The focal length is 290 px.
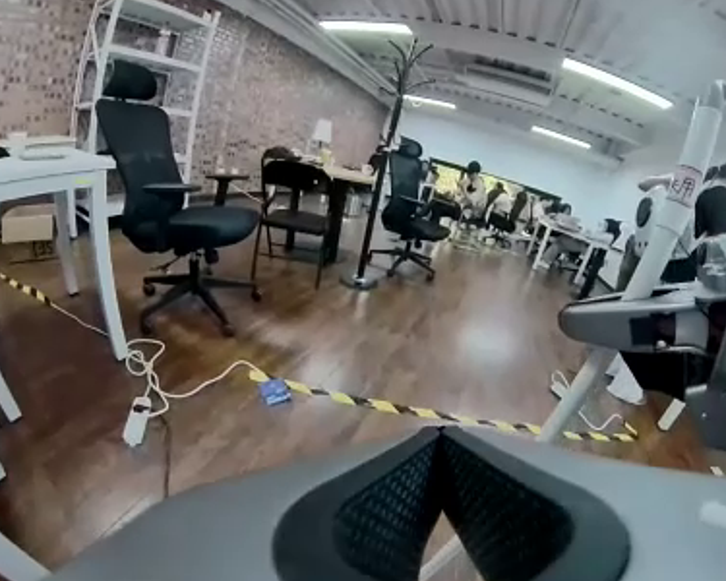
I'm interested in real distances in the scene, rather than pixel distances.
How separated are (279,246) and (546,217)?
13.802 ft

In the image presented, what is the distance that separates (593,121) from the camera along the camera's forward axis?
144.11 inches

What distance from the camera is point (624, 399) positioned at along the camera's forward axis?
126.3cm

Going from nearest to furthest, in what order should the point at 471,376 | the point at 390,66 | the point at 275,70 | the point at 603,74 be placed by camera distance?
the point at 471,376, the point at 603,74, the point at 275,70, the point at 390,66

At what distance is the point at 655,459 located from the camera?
84.6 cm

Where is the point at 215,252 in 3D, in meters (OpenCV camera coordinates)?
(-0.746, -0.185, 1.456)

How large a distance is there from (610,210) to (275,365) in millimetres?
6325

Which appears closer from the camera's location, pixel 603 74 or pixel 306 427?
pixel 306 427

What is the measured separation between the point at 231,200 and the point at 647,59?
17.807 feet

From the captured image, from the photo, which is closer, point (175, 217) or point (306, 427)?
point (306, 427)

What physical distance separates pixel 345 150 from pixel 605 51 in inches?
200.79

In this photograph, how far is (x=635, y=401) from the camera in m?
1.224

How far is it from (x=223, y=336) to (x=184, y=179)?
216.0 centimetres

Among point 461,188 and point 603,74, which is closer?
point 603,74

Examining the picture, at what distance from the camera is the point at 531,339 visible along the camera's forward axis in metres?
1.846

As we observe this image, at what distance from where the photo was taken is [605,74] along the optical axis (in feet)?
5.732

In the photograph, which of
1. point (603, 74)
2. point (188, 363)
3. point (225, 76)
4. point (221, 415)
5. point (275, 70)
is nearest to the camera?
point (221, 415)

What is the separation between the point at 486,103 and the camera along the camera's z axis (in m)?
4.751

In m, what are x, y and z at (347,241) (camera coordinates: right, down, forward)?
(-0.176, -0.539, 3.214)

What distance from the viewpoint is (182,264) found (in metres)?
1.953

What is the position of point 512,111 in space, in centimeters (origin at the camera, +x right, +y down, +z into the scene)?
(271.6, -351.9, 459.0)

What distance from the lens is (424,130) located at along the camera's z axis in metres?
5.562

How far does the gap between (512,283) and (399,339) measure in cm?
202.6
